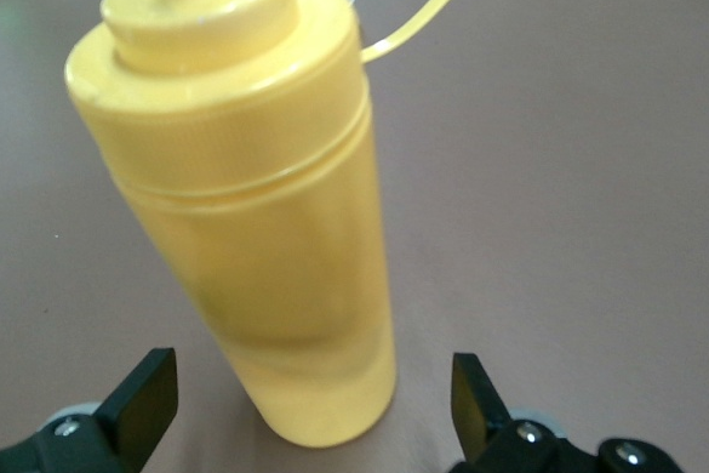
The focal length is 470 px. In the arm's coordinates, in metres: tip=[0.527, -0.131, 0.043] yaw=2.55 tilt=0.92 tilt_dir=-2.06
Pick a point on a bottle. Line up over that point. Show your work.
Bottle: at (218, 84)
Where the gripper would land: (318, 363)
Offset right in the picture ≈ 0.003 m
Offset up in the picture ≈ -0.005 m (as if seen from straight overhead; perspective puts the point's pixel above the landing spot)
Picture right, in the arm's axes = (cos(yaw), sin(yaw)) = (cos(2.55), sin(2.55)) = (-0.830, 0.558)
Picture up, in the arm's axes = (-sin(yaw), cos(yaw)) = (-0.558, -0.830)
Move = offset right × picture right + offset up × picture up = 0.003 × (-0.830, 0.558) + (-0.005) × (-0.558, -0.830) = (0.000, 0.006) m
New position = tip + move = (0.527, -0.131) + (0.000, 0.006) = (0.527, -0.125) m
Distance to move = √(0.000² + 0.006²) = 0.006 m
Already lined up (within 0.02 m)? 0.006 < 0.02, so yes
